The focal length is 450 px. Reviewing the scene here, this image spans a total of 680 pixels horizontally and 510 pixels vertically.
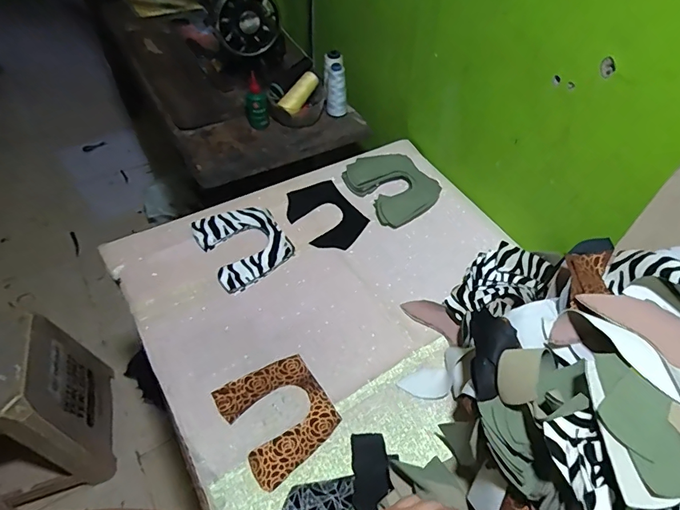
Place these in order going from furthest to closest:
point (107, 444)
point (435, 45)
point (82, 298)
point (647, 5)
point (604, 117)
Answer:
1. point (82, 298)
2. point (107, 444)
3. point (435, 45)
4. point (604, 117)
5. point (647, 5)

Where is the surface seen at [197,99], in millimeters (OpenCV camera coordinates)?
(-335, -370, 1116)

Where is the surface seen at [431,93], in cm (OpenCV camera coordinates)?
(17.5, -30.4, 83.8)

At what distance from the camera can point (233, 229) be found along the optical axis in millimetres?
792

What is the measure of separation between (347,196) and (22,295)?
4.165 ft

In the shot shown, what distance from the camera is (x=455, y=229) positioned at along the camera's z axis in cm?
78.4

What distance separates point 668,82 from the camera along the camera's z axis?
453mm

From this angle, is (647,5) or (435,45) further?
(435,45)

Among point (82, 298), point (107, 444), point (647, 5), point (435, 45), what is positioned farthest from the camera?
point (82, 298)

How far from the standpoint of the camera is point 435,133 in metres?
0.879

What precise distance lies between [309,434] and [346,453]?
53 mm

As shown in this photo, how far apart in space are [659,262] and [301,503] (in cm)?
49.3

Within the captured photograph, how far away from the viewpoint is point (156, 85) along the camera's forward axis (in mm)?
1117

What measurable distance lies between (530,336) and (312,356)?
310 millimetres

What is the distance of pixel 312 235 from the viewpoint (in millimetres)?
802

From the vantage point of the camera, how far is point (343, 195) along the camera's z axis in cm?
85.1

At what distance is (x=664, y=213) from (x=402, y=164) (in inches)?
18.90

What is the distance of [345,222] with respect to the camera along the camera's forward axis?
81.8 cm

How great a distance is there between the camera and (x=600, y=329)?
42.7 centimetres

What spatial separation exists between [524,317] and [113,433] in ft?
3.999

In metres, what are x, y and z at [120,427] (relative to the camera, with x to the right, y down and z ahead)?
(-0.586, 0.465, 1.290)

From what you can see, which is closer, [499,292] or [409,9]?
[499,292]

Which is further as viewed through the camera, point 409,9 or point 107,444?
point 107,444
